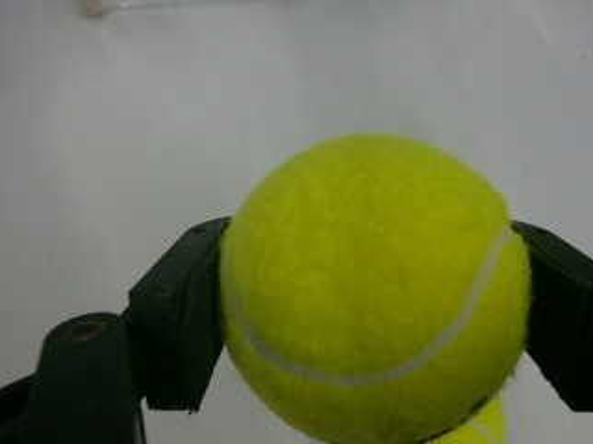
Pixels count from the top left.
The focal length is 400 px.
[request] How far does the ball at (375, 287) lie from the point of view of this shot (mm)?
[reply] ~66 millimeters
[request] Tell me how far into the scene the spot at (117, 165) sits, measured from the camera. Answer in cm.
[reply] ~19.6 centimeters
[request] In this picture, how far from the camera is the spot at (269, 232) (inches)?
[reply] ~2.9 inches
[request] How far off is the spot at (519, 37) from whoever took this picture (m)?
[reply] ~0.231 meters
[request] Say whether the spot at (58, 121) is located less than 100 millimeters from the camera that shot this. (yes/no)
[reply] no
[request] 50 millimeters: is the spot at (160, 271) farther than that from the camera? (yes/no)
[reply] yes
